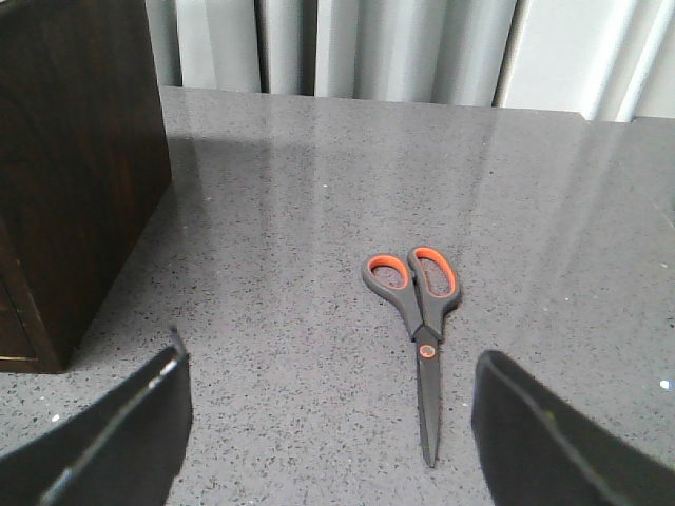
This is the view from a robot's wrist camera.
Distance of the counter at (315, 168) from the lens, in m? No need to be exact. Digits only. 0.57
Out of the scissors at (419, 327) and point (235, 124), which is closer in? scissors at (419, 327)
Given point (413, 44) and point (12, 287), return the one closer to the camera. point (12, 287)
